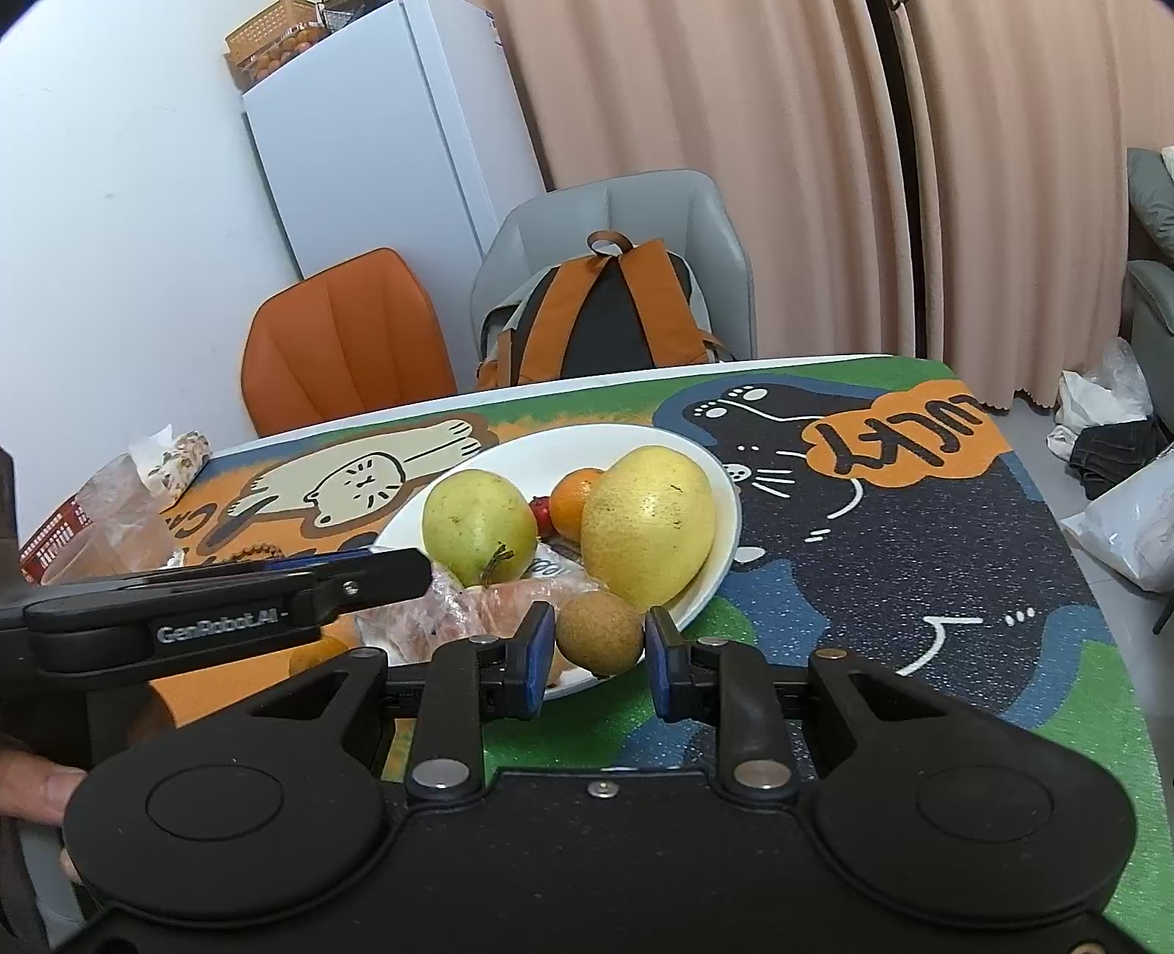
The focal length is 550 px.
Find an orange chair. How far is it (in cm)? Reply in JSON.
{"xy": [345, 338], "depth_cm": 107.2}
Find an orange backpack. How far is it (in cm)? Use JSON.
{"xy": [610, 323], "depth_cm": 72.2}
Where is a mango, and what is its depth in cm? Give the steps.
Location: (478, 525)
Edge pixels: (421, 535), (535, 519)
Apparent size = sqrt((535 - 421)^2 + (535 - 519)^2) = 115 px
Physical size ≈ 6.0 cm
Distance from the camera = focal length * physical size / apparent size = 550 * 6.0 / 115 = 28.7 cm
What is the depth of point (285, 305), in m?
1.036
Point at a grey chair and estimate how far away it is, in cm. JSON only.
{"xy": [661, 213], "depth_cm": 76.1}
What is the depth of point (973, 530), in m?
0.246
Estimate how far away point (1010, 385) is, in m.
1.370
